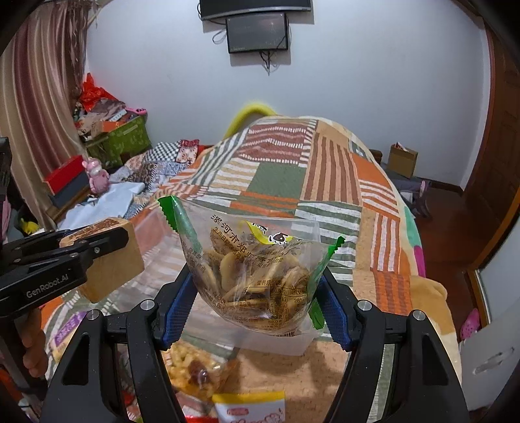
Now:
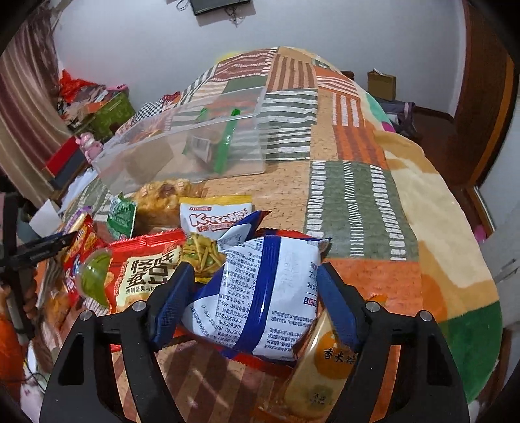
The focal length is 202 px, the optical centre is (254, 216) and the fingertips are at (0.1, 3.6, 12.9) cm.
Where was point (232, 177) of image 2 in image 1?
[268, 355]
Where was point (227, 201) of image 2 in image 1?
[263, 397]
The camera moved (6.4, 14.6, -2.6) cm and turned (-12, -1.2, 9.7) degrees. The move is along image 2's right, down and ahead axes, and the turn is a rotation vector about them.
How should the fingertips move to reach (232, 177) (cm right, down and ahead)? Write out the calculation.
In image 1: (268, 355)
Lens distortion: too large to triangulate
Estimated depth ≈ 22.8 cm
Right of the camera = (x − centre x) × depth ÷ focal length = (232 − 254) × 22.8 ÷ 202 = -2.5 cm
Down from the camera = (y − centre y) × depth ÷ focal length = (177 − 216) × 22.8 ÷ 202 = -4.4 cm
Offset = (right, down, depth) − fingertips = (-2.5, -4.4, 22.8) − (0.1, 3.6, 12.9) = (-2.6, -8.0, 9.9) cm
Would the fingertips close on that exact spot? no
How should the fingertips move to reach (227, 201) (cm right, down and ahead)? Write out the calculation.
In image 1: (263, 397)
Lens distortion: too large to triangulate
Estimated depth ≈ 18.6 cm
Right of the camera = (x − centre x) × depth ÷ focal length = (227 − 254) × 18.6 ÷ 202 = -2.5 cm
Down from the camera = (y − centre y) × depth ÷ focal length = (201 − 216) × 18.6 ÷ 202 = -1.4 cm
Offset = (right, down, depth) − fingertips = (-2.5, -1.4, 18.6) − (0.1, 3.6, 12.9) = (-2.6, -5.0, 5.7) cm
Would the fingertips close on that exact spot? no
